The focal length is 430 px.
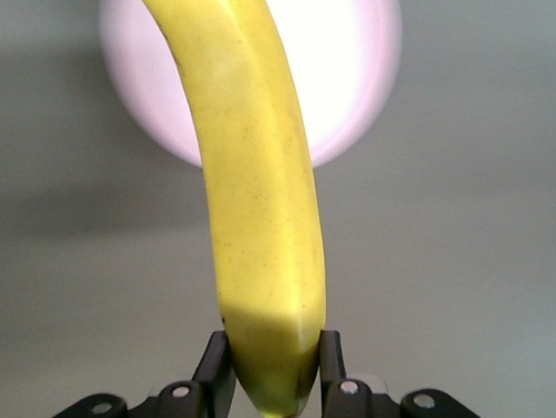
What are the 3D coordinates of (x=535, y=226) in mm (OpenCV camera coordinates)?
(284, 19, 458)

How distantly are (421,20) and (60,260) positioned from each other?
1.145 ft

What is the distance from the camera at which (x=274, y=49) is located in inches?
4.64

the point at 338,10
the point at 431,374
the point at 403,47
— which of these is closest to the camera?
the point at 338,10

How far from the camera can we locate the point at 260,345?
13.4 cm

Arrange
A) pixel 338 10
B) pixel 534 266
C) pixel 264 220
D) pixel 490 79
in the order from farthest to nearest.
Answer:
pixel 534 266
pixel 490 79
pixel 338 10
pixel 264 220

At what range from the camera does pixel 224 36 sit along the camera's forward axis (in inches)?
4.39

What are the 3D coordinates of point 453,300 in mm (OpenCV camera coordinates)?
(196, 102, 473)

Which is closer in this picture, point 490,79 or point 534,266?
point 490,79

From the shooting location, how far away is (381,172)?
0.388m

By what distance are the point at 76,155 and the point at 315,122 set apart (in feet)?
0.596

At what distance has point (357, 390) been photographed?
0.116 meters

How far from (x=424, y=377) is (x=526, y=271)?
0.174 m

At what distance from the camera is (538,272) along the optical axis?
488 mm

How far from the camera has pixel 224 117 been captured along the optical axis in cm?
11.8

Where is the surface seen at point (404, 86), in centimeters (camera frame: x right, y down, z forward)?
(10.8, -10.4, 36.0)

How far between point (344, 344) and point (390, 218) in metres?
0.149

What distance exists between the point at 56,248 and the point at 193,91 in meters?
0.283

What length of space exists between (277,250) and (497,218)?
39.1 cm

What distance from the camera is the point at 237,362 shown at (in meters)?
0.142

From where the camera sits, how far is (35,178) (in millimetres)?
325

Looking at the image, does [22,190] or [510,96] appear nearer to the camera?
[22,190]

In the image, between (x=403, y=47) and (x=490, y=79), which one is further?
(x=490, y=79)
